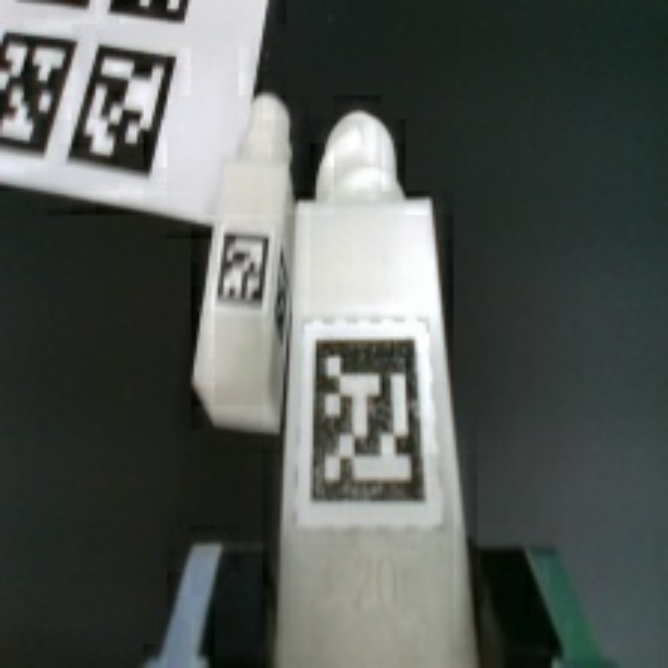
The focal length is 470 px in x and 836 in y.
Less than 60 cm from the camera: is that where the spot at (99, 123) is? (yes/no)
Yes.
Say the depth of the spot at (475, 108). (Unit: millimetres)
Looks like 250 mm.
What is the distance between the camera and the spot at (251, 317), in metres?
I'd estimate 0.191 m.
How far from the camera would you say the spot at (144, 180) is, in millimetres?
The camera is 246 mm from the spot at (144, 180).
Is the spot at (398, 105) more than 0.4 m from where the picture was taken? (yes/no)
No.
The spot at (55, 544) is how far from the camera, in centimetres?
About 20.0 cm.
